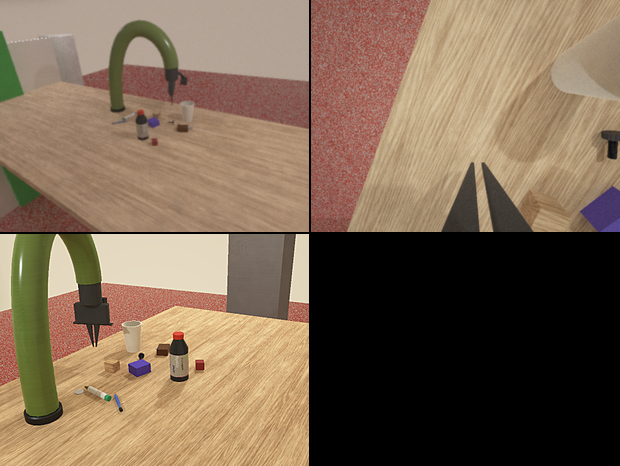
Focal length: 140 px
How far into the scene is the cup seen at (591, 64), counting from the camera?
The picture puts the cup seen at (591, 64) at a depth of 3.7 in.

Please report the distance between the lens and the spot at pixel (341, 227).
The distance from the camera to the spot at pixel (341, 227) is 53.8 in.

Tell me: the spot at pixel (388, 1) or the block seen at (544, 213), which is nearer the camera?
Out of the spot at pixel (388, 1) and the block seen at (544, 213), closest to the camera is the block seen at (544, 213).

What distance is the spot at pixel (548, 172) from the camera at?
The depth at the spot at pixel (548, 172) is 6.8 in.

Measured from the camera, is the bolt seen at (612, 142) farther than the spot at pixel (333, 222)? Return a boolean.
False

